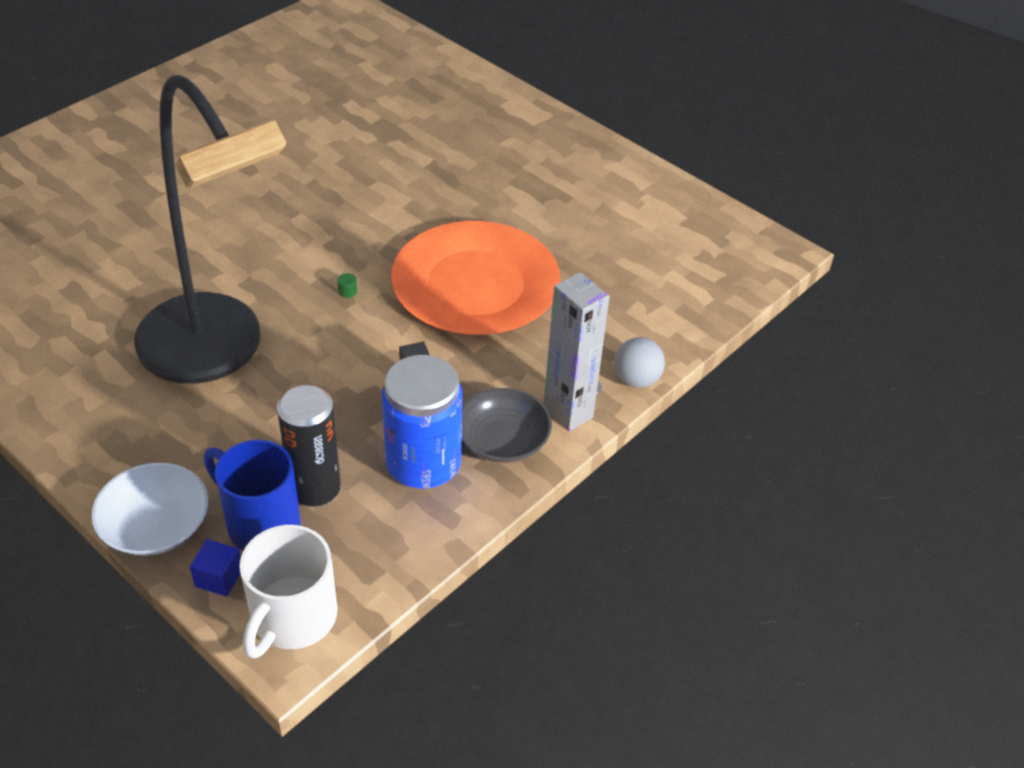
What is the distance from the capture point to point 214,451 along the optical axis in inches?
46.90

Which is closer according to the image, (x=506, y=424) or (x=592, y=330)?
(x=592, y=330)

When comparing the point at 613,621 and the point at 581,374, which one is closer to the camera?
the point at 581,374

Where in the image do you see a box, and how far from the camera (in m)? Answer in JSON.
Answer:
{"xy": [575, 350], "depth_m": 1.241}

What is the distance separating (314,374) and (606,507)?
907 millimetres

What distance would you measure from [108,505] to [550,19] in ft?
7.83

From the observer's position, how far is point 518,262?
59.36 inches

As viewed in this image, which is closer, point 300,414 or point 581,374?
point 300,414

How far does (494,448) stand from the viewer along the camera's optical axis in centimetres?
130.4

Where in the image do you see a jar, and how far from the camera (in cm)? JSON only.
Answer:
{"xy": [422, 421], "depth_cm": 118.7}

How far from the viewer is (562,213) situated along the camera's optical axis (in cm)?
158.6

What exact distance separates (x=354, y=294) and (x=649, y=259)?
0.37 metres

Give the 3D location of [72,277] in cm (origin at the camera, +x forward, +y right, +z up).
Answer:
(146.5, -53.0, 12.8)

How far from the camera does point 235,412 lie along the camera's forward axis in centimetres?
132.9

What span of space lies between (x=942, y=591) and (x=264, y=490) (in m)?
1.31

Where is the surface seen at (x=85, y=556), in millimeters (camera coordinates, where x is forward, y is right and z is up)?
(2044, -717, -290)

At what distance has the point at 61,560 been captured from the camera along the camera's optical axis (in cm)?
203.6

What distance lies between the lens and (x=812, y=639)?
1991 mm

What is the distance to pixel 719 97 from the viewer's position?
3051mm
